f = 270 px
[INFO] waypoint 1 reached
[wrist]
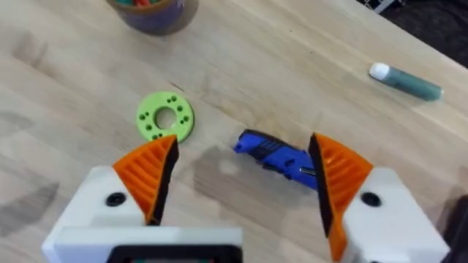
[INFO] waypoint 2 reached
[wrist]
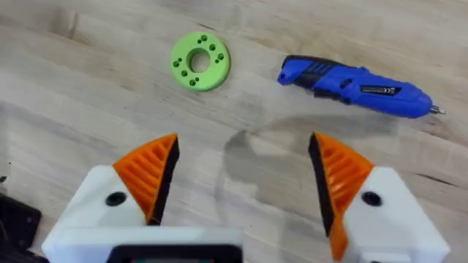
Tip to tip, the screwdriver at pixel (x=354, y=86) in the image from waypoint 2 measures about 191 mm.
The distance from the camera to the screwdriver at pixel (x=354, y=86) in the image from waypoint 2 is 346 mm.
